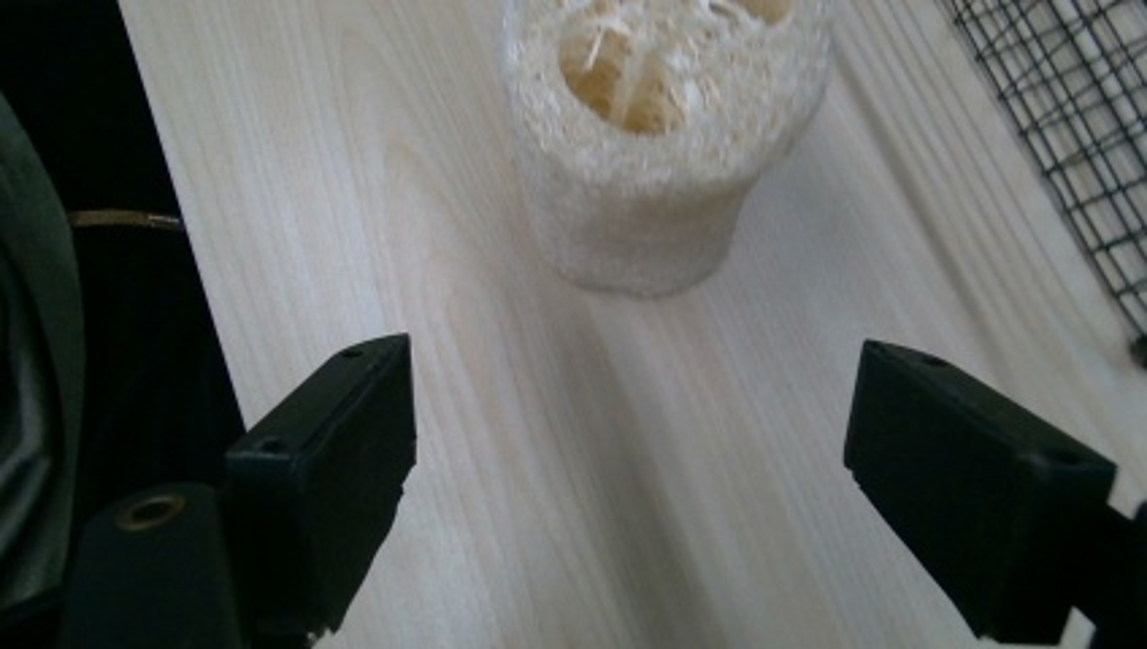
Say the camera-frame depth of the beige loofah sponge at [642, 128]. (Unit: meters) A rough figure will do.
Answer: 0.11 meters.
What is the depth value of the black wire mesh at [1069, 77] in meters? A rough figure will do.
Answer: 0.18 meters.
